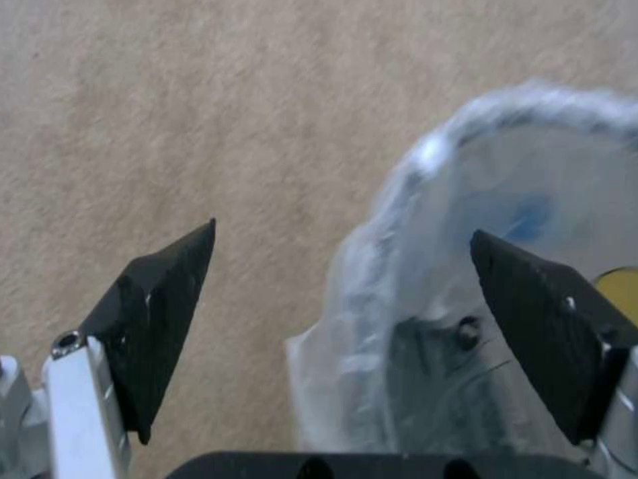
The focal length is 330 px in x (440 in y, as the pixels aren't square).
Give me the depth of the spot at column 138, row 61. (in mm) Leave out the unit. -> 486
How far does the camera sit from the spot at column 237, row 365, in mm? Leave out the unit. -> 366
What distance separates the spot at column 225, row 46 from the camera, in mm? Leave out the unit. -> 503
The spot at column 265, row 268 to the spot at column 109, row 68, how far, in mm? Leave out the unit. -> 338
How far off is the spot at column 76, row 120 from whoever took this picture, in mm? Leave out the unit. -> 450
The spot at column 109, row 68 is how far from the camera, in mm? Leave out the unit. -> 479
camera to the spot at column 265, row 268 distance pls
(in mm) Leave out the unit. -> 403
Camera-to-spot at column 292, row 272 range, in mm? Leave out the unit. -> 403
